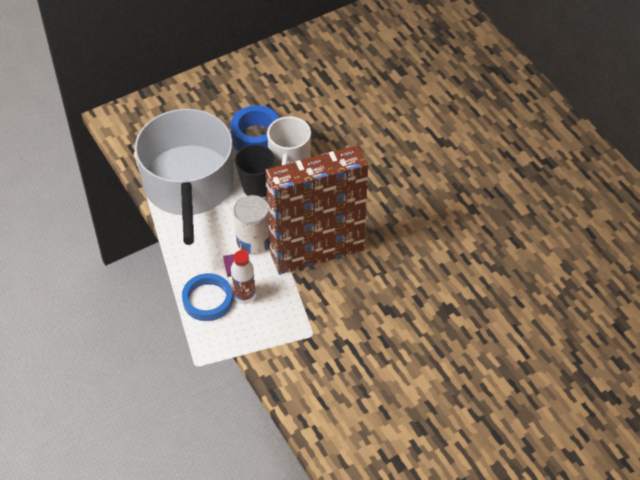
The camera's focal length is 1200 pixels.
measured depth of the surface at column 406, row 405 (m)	2.25
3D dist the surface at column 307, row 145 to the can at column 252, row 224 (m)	0.25
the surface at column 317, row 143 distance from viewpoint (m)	2.64
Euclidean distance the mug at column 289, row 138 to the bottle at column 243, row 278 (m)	0.42
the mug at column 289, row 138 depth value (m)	2.60
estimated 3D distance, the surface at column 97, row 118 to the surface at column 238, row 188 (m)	0.38
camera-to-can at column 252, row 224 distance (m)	2.37
